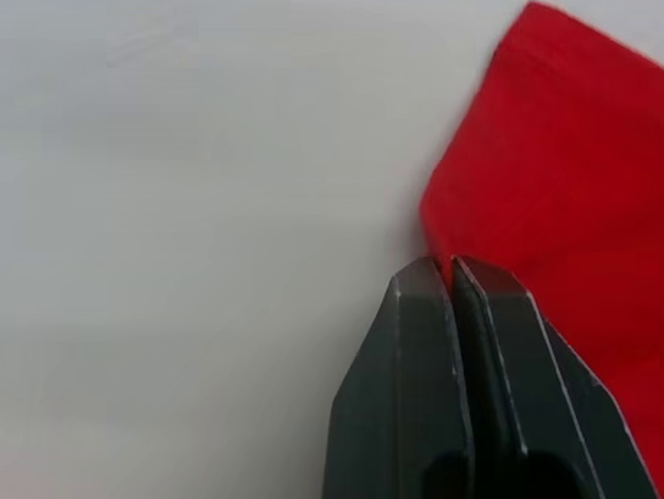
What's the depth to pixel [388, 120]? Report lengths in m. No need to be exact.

approximately 0.11 m

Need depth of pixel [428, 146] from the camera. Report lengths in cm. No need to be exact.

approximately 11 cm

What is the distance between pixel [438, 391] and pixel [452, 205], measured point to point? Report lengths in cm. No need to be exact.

approximately 5 cm

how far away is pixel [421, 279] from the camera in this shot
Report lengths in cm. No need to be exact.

approximately 8 cm

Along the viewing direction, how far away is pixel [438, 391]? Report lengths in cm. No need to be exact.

approximately 6 cm

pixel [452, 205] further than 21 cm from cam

no

